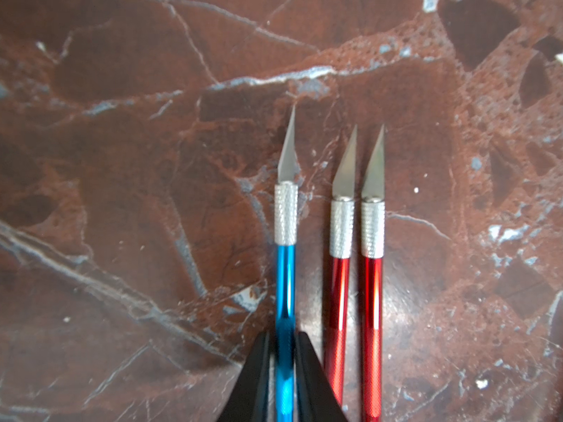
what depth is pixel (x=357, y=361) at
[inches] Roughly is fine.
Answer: The camera is 4in from pixel (x=357, y=361).
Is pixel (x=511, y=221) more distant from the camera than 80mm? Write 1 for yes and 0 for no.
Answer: 1
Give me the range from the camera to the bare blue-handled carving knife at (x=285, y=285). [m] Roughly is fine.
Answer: About 0.09m.
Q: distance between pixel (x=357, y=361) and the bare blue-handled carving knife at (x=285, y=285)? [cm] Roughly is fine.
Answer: About 5cm apart.
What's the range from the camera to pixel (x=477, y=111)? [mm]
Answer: Close to 92mm.
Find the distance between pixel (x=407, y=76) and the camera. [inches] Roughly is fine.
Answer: Around 3in.
